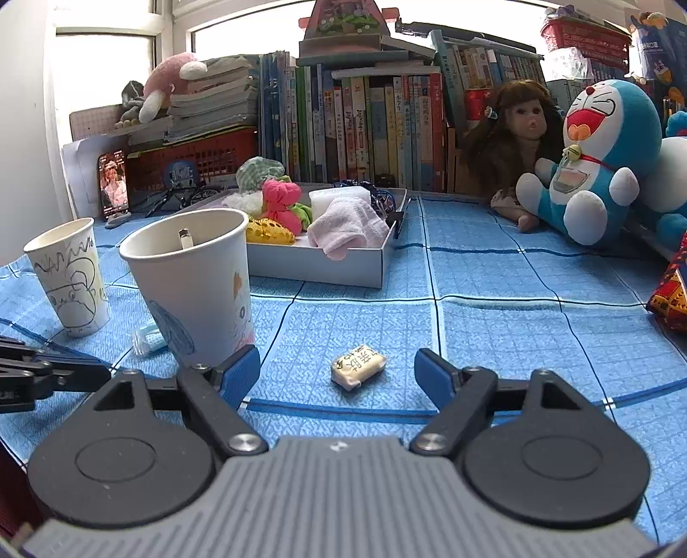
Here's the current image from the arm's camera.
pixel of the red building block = red building block not found
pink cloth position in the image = 348,230
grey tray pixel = 318,262
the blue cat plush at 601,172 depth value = 26.3 cm
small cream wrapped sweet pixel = 357,372
